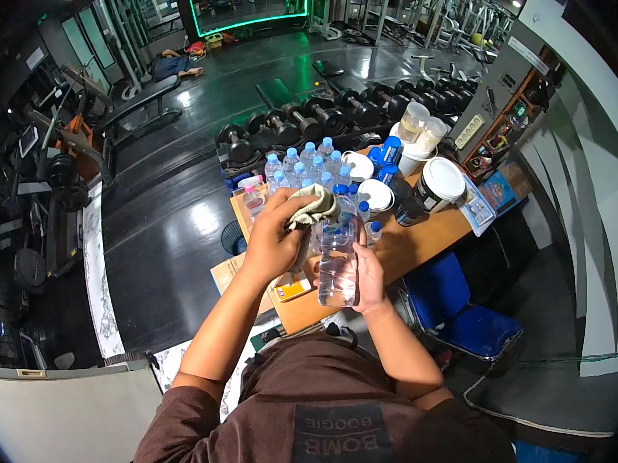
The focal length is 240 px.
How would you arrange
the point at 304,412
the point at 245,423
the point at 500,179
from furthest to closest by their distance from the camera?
1. the point at 500,179
2. the point at 304,412
3. the point at 245,423

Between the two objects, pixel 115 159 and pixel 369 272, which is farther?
pixel 115 159

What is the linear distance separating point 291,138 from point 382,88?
70.1 centimetres

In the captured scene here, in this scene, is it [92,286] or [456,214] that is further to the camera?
[92,286]

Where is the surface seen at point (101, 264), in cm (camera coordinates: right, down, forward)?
(-190.1, 27.9, 153.8)

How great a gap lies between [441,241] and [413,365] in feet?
2.25

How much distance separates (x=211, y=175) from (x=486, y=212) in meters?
2.01

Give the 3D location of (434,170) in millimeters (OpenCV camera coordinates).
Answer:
(501, -247, 829)

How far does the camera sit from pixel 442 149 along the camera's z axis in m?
1.12

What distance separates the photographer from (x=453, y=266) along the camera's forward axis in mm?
1251

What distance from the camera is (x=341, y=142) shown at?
1.91 meters

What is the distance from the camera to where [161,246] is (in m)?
1.63

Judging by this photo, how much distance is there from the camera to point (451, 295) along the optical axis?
1.19 metres

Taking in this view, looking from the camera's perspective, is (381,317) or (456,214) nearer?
(381,317)

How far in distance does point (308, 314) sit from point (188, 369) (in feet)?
1.74

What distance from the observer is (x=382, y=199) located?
2.786 feet

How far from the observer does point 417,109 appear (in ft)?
2.35

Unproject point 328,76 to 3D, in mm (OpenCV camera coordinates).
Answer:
(193, -1468, 1895)

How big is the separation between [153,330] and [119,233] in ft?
3.16

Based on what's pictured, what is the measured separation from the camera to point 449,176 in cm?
81.9

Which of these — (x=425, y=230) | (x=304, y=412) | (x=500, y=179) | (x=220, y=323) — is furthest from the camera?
(x=500, y=179)

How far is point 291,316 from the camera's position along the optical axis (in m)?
0.80

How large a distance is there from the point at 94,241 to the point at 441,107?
121.24 inches
